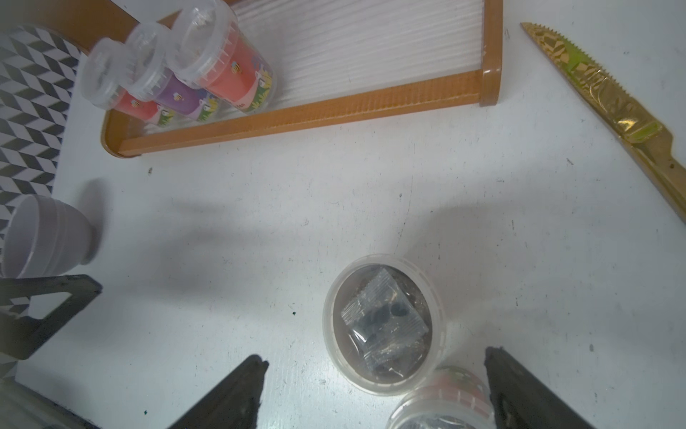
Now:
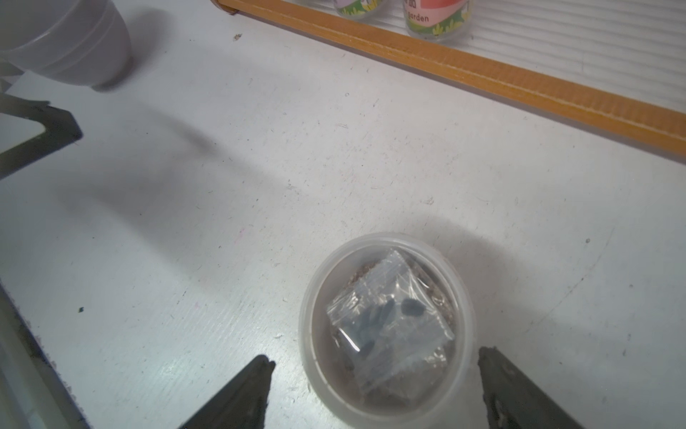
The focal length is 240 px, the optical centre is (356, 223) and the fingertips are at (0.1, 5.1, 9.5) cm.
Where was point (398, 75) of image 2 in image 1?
[256, 143]
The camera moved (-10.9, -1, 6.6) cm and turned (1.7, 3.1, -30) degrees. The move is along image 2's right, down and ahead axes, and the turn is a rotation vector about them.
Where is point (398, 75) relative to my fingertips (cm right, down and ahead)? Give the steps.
In image 1: (256, 143)
Lens distortion: small
With the camera's turn undone = (256, 143) rotated by (-1.7, -3.1, 30) degrees = (295, 106)
Disparity in x = 295 - 398 = -103 px
Pixels from centre = 295 - 356 = -61 px
Depth = (focal length * move right - pixels from centre * move ahead) / disparity = (240 * (-10.9) - (-61) * 6.6) / (-103) = (-2616 - (-402.6)) / (-103) = -2213.4 / (-103) = 21.5 cm
Right of the camera ≈ 3.8 cm
Down from the camera ≈ -12.3 cm
Offset = (right, down, depth) - fingertips = (3.8, -12.3, 21.5) - (0.1, 5.1, 9.5) = (3.7, -17.4, 12.0) cm
Between the fingers? no
